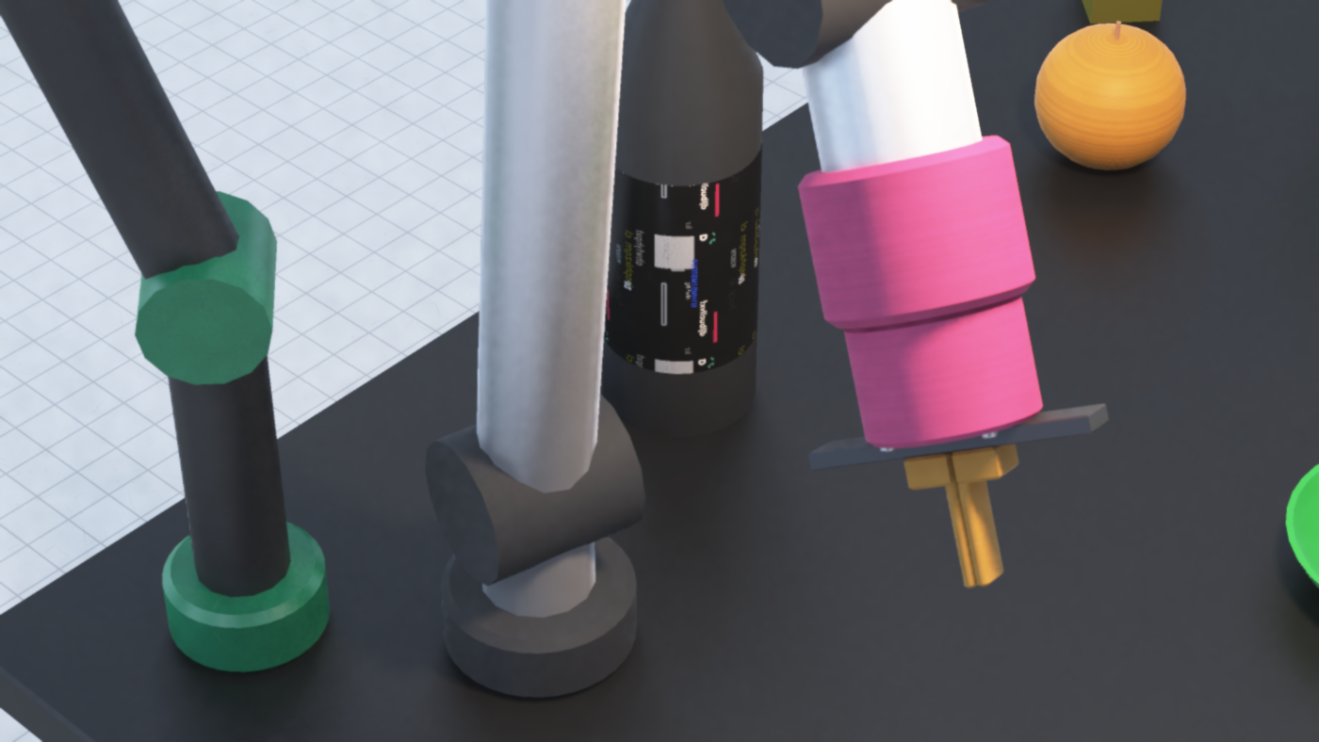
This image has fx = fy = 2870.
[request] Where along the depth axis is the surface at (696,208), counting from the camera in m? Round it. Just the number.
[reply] 1.3
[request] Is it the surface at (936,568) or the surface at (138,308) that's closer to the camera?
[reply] surface at (138,308)
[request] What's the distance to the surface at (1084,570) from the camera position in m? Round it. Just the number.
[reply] 1.3
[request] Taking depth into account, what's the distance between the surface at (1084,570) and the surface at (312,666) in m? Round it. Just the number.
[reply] 0.4
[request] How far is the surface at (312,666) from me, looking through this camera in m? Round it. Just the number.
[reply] 1.3
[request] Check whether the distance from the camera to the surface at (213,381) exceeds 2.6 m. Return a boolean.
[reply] False
